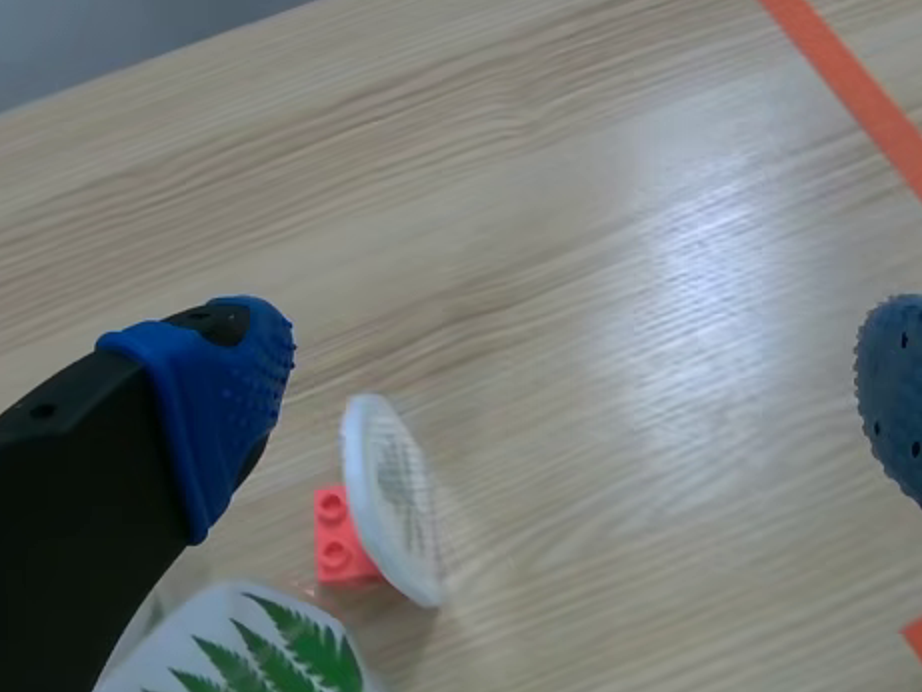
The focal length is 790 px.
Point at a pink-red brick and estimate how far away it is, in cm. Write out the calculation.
Pixel: (335, 535)
Edge pixels: (314, 496), (353, 586)
Span in the image = sqrt((353 - 314)^2 + (586 - 496)^2) = 98 px
Physical span: about 3.3 cm
Depth = focal length * physical span / span in the image = 790 * 3.3 / 98 = 26.6 cm
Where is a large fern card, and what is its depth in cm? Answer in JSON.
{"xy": [247, 687], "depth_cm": 24.6}
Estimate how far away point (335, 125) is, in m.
0.381
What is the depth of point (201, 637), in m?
0.254
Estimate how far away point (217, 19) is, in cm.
99.1
